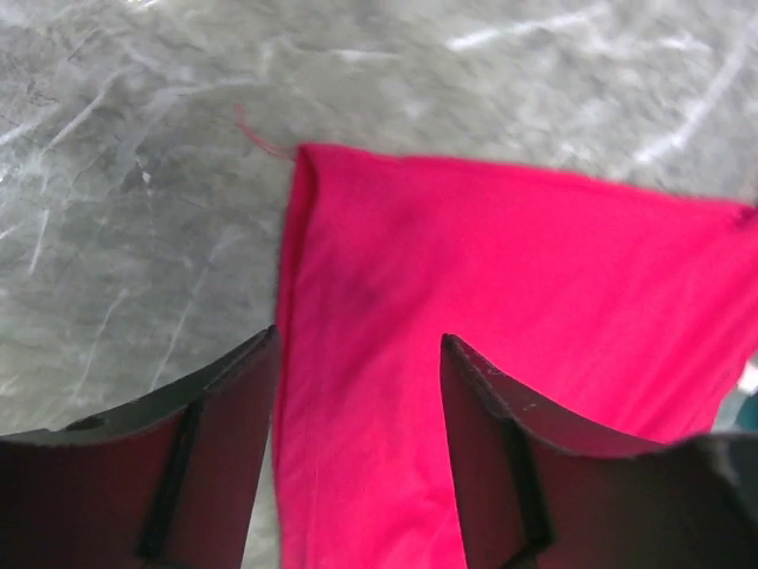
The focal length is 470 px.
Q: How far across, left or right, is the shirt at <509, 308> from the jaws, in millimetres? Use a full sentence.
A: To be in line with the shirt at <509, 308>, the fingertips should slide 75 mm to the right.
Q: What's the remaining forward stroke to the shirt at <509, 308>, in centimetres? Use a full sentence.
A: Along where the gripper points, the separation between its tips and the shirt at <509, 308> is 6.7 cm.
